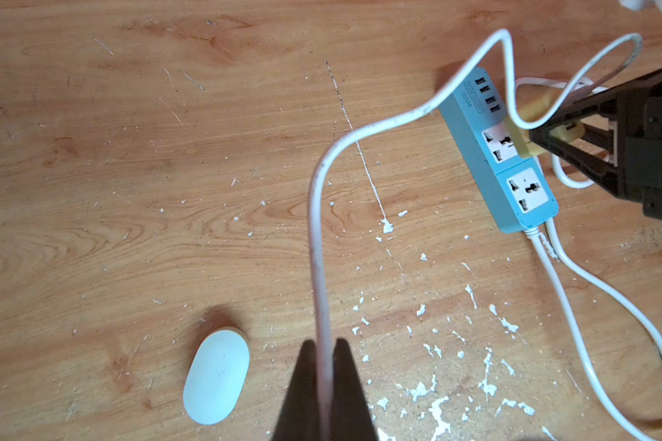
[request] Tell me the distance from the viewpoint to the headset case near [218, 376].
[1] 37.9 centimeters
[2] 23.8 centimeters
[reply] [2] 23.8 centimeters
[request] The headset case near [218, 376] — how wide is it in reality?
[1] 8.1 centimeters
[2] 16.2 centimeters
[3] 4.1 centimeters
[reply] [3] 4.1 centimeters
